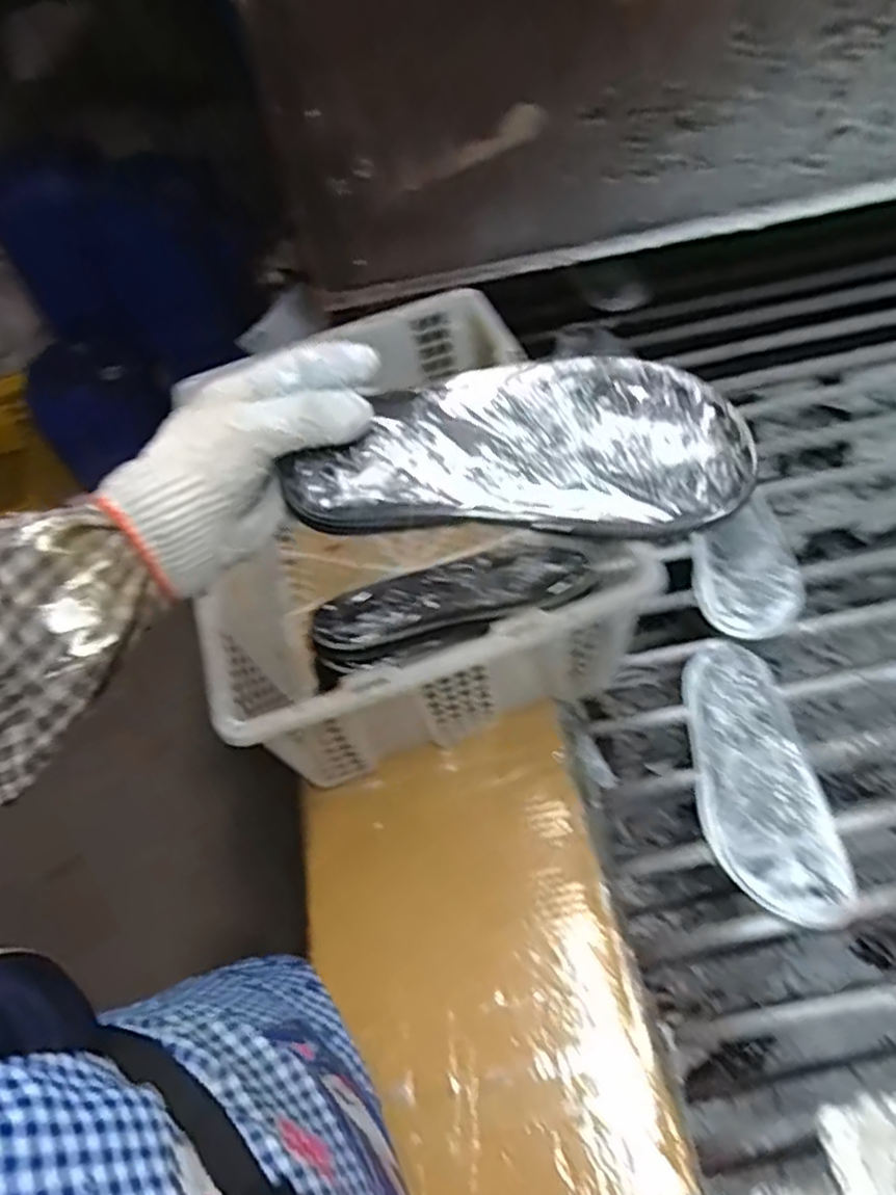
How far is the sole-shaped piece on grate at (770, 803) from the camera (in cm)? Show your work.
Endpoints: (701, 648), (821, 930)
Physical span ≈ 26.5 cm
Span in the image = sqrt((821 - 701)^2 + (930 - 648)^2) = 306 px
Focal length ≈ 760 px
Depth = focal length * physical span / span in the image = 760 * 26.5 / 306 = 65.8 cm
